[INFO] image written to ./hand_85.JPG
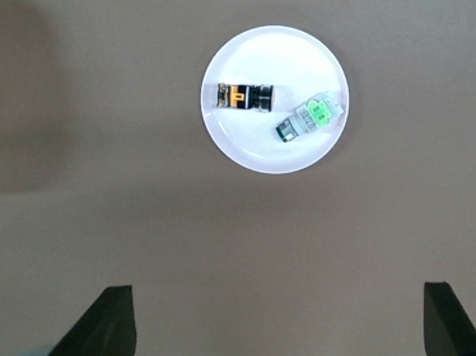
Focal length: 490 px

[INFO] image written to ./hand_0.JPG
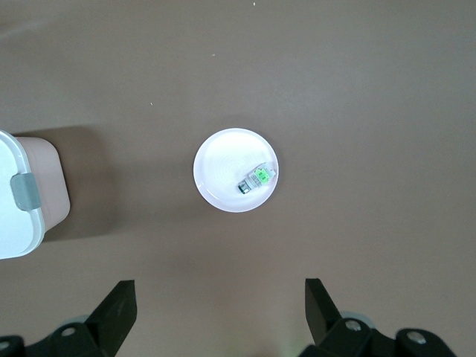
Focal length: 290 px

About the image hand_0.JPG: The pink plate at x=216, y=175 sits 0.639 m from the camera.
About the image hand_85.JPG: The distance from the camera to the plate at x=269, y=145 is 0.630 m.
